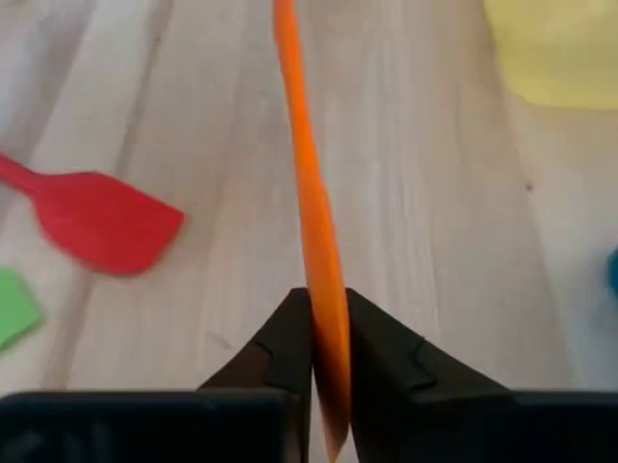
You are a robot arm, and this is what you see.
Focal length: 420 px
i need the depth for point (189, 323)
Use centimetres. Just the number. 15.3
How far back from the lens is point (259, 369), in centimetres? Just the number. 6.3
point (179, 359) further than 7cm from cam yes
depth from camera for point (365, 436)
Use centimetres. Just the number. 7.7
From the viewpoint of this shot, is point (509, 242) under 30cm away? yes
